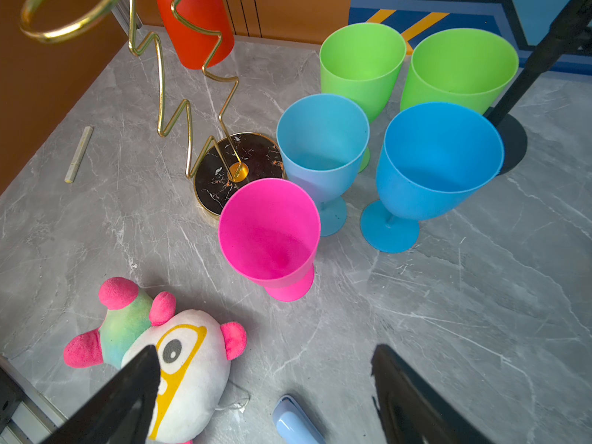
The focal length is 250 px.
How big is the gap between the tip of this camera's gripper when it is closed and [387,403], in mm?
44

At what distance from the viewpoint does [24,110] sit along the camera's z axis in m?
0.49

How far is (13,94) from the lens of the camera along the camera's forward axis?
0.46 metres

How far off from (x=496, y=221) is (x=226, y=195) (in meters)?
0.37

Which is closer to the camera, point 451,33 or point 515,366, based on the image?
point 451,33

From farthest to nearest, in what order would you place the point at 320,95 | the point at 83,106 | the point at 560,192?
the point at 83,106, the point at 560,192, the point at 320,95

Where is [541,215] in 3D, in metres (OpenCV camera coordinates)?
(0.306, -0.009, 0.356)

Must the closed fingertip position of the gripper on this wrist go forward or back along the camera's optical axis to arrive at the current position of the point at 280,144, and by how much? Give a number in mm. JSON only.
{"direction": "forward", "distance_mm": 133}

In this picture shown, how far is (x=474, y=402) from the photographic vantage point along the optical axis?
29.0 cm

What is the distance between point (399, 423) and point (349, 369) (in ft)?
0.80

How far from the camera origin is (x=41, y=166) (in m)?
0.47

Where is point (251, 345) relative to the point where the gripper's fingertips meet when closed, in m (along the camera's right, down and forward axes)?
(-0.046, 0.101, 0.226)

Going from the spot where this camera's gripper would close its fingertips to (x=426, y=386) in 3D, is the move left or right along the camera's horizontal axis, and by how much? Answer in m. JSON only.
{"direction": "right", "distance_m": 0.049}

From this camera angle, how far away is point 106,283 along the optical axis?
10.86 inches

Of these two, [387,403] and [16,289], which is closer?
[387,403]

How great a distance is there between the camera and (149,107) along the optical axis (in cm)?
50.3

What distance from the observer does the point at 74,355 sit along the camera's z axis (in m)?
0.26

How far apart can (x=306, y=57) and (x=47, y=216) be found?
0.59m

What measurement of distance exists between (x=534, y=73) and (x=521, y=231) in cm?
17.0

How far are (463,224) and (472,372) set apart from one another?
0.16 meters

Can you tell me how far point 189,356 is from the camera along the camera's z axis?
253 mm

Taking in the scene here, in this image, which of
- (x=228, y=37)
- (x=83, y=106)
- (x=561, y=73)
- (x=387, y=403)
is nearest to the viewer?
(x=387, y=403)

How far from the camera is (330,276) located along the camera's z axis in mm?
346

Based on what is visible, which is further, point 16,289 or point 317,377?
point 16,289

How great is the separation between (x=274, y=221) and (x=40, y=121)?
2.258ft

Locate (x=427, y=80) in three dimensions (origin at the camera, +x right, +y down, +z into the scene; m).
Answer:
(0.144, -0.148, 0.294)

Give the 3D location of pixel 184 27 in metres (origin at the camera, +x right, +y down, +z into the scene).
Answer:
(-0.131, -0.213, 0.270)
